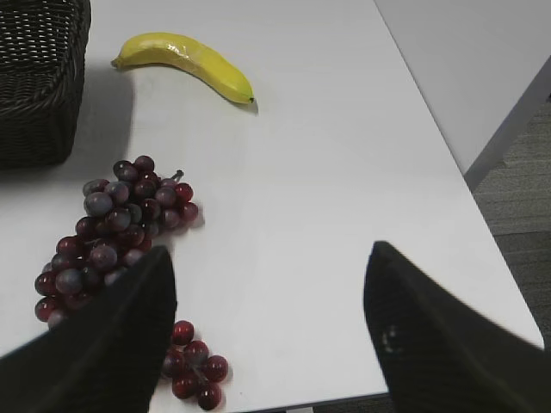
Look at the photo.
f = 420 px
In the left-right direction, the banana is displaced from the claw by 9.5 cm left.
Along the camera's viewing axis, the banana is 51.2 cm out.
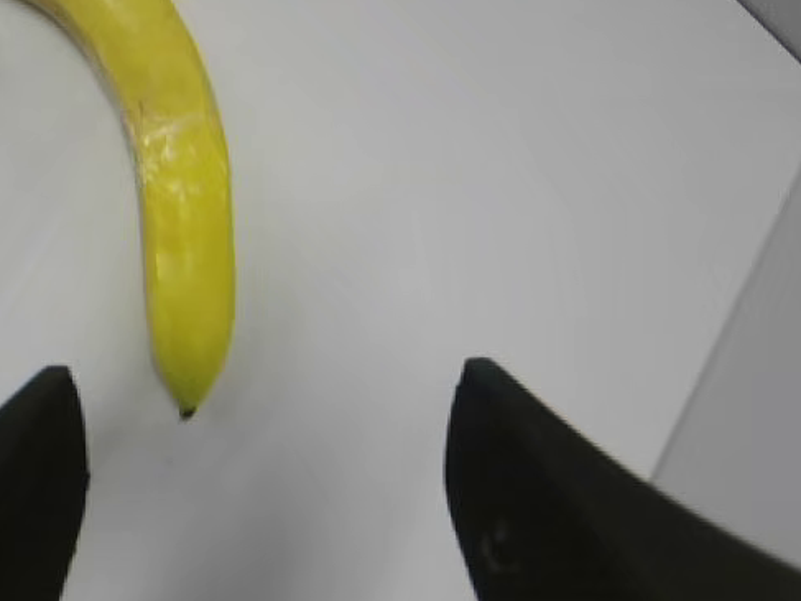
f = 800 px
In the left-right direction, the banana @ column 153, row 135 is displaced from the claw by 3.7 cm left.
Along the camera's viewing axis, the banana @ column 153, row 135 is 27.3 cm out.
